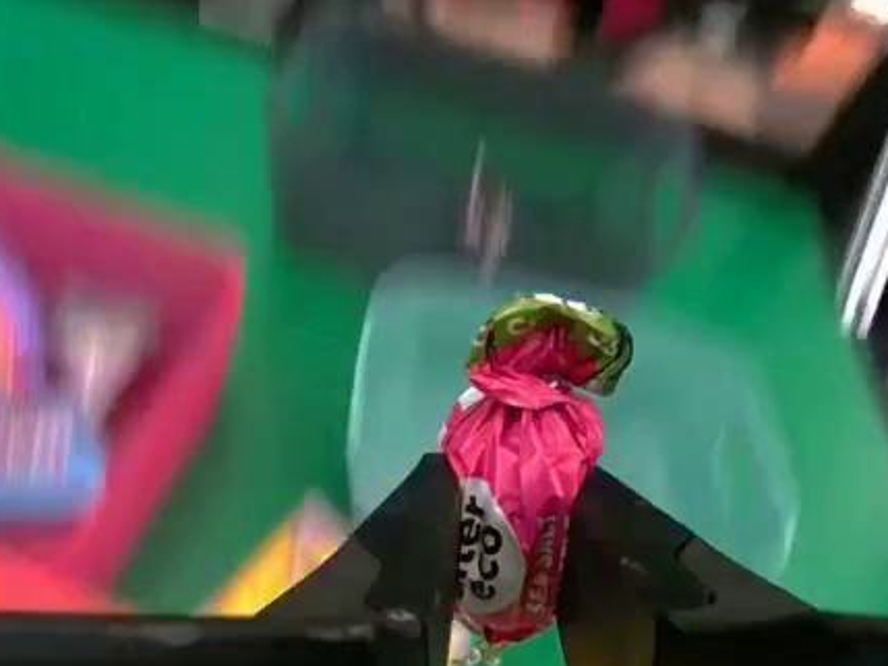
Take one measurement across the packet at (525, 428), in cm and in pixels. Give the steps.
Actual size ≈ 4.8 cm
Endpoints: (468, 623), (564, 300)
Apparent size = √((564 - 468)² + (623 - 300)²) = 337 px
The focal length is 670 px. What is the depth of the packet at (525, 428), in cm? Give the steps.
Depth = focal length × actual size / apparent size = 670 × 4.8 / 337 = 9.5 cm
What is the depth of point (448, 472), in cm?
9.5
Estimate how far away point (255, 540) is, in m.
0.25
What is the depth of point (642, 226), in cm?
35.4
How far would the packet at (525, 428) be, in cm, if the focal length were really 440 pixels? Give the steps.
Depth = focal length × actual size / apparent size = 440 × 4.8 / 337 = 6.3 cm
